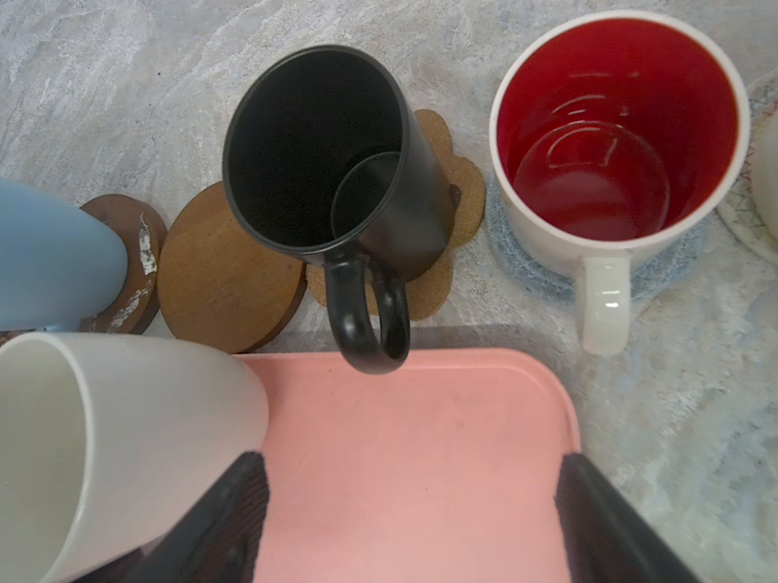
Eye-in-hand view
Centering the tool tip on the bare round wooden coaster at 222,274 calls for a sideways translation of one hundred seventeen millimetres left.
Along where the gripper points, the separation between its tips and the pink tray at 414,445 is ninety-three millimetres.
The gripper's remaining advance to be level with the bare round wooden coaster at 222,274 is one hundred seventy-four millimetres.
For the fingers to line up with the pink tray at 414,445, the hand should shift four millimetres right.
